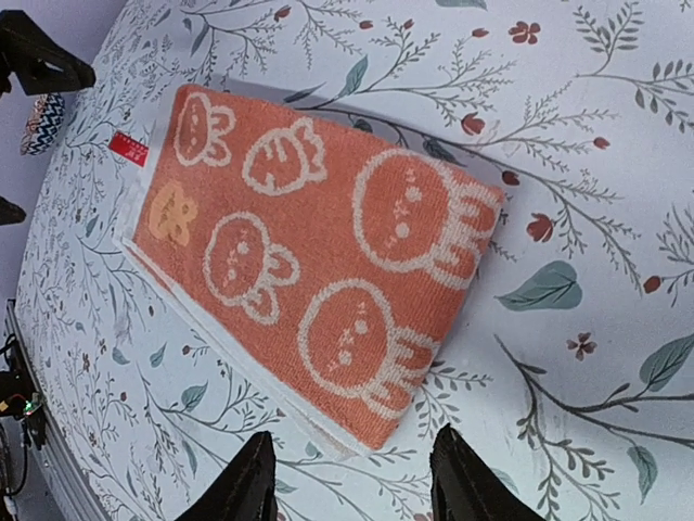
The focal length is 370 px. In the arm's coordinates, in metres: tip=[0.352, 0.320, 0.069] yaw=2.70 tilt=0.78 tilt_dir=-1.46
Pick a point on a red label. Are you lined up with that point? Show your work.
Red label: at (124, 145)
Spot straight below the gripper: (419, 406)
Offset right in the picture ≈ -0.200 m
Offset up in the picture ≈ 0.166 m
Picture right, in the arm's axes = (cos(yaw), sin(yaw)) = (cos(2.70), sin(2.70)) = (-0.904, 0.427)
Picture up, in the arm's axes = (-sin(yaw), cos(yaw)) = (-0.427, -0.904)
Move = offset right · picture right + offset up · picture up = -0.200 · (-0.904, 0.427) + 0.166 · (-0.427, -0.904) = (0.110, -0.235) m
Target = tip + move = (0.352, 0.320) + (0.110, -0.235) = (0.462, 0.085) m
Distance to move = √(0.110² + (-0.235)²) = 0.259 m
Lined up (within 0.02 m)? 0.259 ≥ 0.02, so no
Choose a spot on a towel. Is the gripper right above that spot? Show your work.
Towel: at (317, 246)
Spot straight below the gripper: (419, 406)
Offset right in the picture ≈ -0.040 m
Offset up in the picture ≈ 0.071 m
Picture right, in the arm's axes = (cos(yaw), sin(yaw)) = (cos(2.70), sin(2.70)) = (-0.904, 0.427)
Picture up, in the arm's axes = (-sin(yaw), cos(yaw)) = (-0.427, -0.904)
Move = offset right · picture right + offset up · picture up = -0.040 · (-0.904, 0.427) + 0.071 · (-0.427, -0.904) = (0.006, -0.081) m
Target = tip + move = (0.352, 0.320) + (0.006, -0.081) = (0.358, 0.239) m
Distance to move = √(0.006² + (-0.081)²) = 0.081 m
Lined up (within 0.02 m)? 0.081 ≥ 0.02, so no
